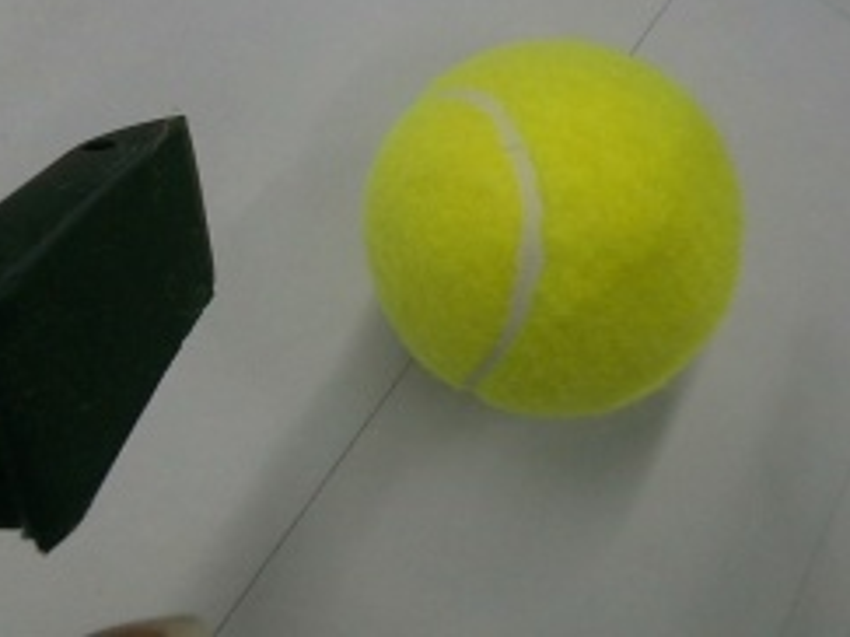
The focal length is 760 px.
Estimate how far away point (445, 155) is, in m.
0.11
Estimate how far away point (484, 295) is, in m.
0.11
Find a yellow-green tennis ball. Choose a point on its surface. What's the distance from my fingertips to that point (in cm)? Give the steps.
Where the fingertips would meet: pixel (540, 184), depth ~ 10.8 cm
Yellow-green tennis ball: pixel (550, 211), depth ~ 10.7 cm
Ahead = object depth - fingertip depth = 10.7 - 10.8 = -0.1 cm
Right of the fingertips ~ 0.1 cm
Down from the fingertips ~ 0.4 cm
Distance = sqrt(ahead**2 + right**2 + down**2) = sqrt((-0.1)**2 + 0.1**2 + 0.4**2) = 0.4 cm
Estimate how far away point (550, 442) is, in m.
0.16
